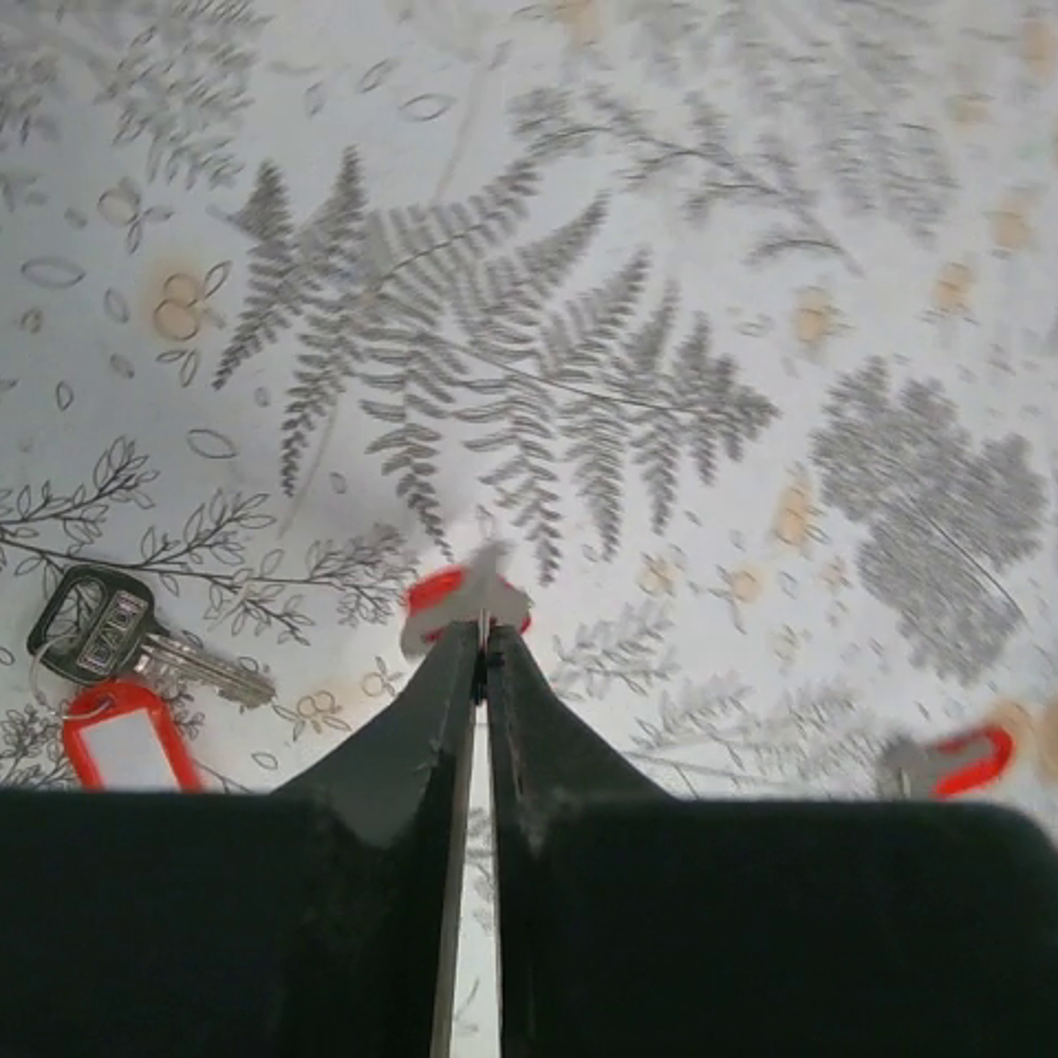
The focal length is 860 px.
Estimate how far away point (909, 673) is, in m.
0.293
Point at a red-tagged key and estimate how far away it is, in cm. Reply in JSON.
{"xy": [122, 739], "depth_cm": 18.1}
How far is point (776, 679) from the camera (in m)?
0.267
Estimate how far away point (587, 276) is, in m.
0.220
